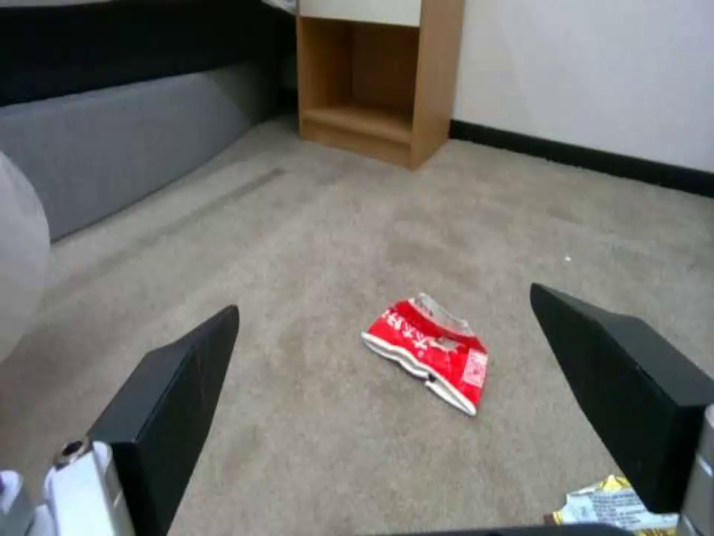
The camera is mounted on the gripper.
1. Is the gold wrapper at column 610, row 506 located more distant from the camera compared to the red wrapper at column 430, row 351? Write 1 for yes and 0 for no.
0
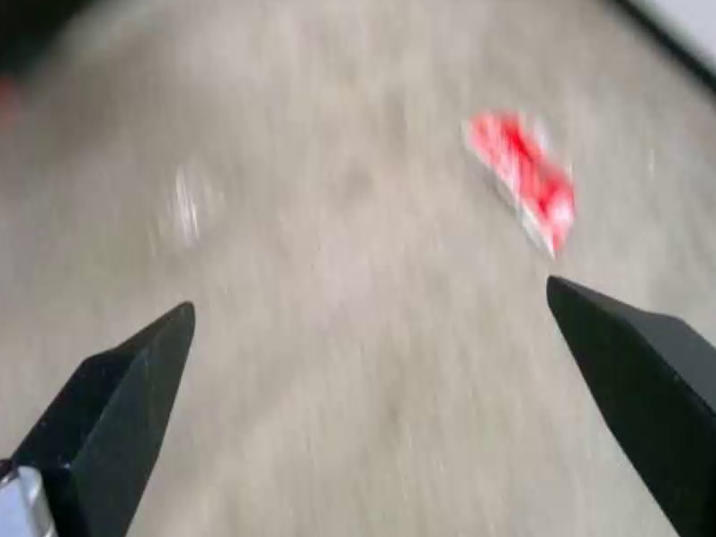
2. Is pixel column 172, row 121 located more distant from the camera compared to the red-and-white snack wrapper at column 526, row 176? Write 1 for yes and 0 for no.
0
